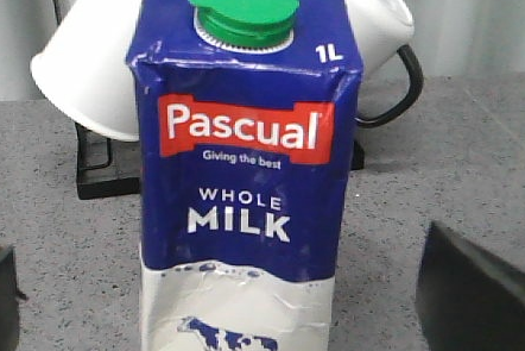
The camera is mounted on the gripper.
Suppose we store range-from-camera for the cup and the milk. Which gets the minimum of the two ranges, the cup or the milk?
the milk

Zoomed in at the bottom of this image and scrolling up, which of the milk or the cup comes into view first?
the milk

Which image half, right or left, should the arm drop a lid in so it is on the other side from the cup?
right

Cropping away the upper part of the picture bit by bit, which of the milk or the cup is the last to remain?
the milk

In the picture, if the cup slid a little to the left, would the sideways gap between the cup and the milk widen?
yes

